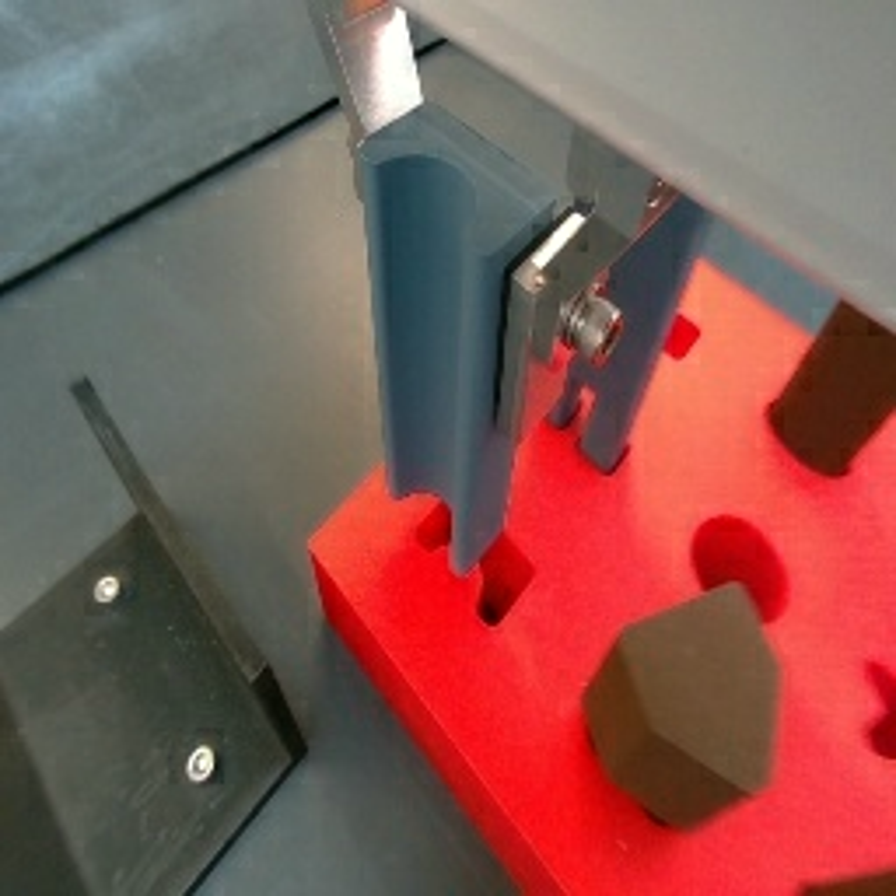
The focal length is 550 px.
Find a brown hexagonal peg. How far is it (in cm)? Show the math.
Position in the image: (684, 708)
Opposite edges: (600, 751), (777, 675)
Size in the image = sqrt((777 - 600)^2 + (751 - 675)^2) = 193 px
Actual size: about 5.0 cm
Depth = focal length * actual size / size in the image = 550 * 5.0 / 193 = 14.2 cm
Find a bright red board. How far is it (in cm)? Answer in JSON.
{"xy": [495, 712], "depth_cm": 18.1}
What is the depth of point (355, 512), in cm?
21.3
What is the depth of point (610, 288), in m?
0.184
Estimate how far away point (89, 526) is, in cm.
26.2
